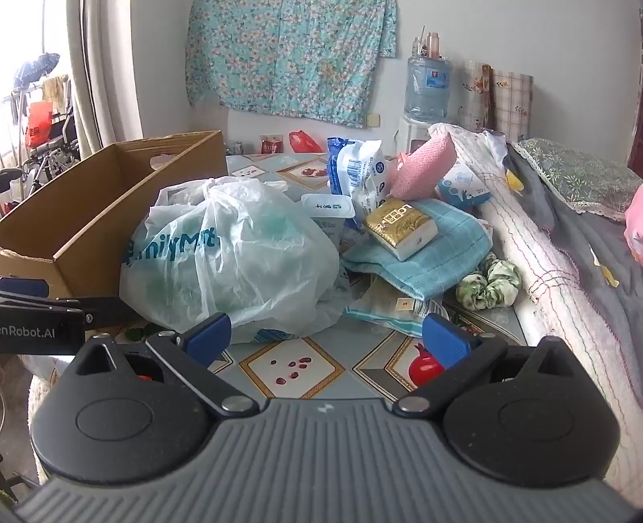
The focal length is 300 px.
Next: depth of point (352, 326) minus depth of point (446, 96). -1225mm
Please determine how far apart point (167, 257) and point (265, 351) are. 133mm
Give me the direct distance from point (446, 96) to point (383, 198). 1547mm
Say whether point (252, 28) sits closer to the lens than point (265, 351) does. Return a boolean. false
